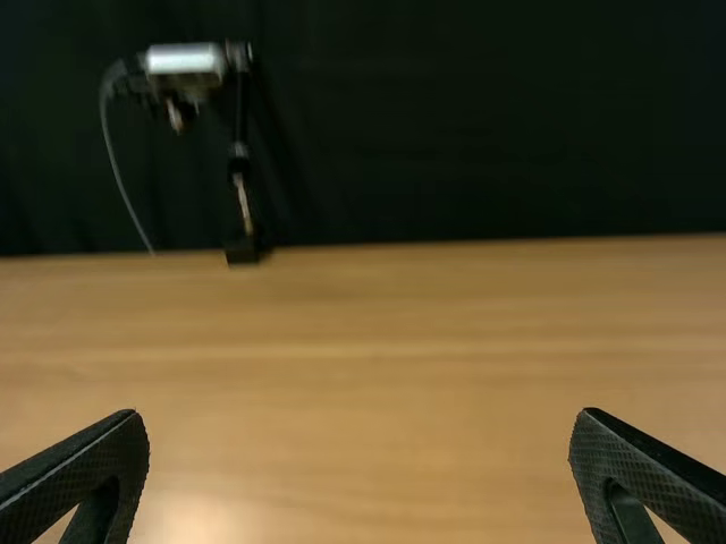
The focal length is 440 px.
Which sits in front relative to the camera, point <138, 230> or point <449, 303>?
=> Point <449, 303>.
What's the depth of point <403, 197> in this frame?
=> Around 70.8 cm.
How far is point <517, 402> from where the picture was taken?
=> Around 37.0 cm.
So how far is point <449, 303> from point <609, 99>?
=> Around 38.1 cm.
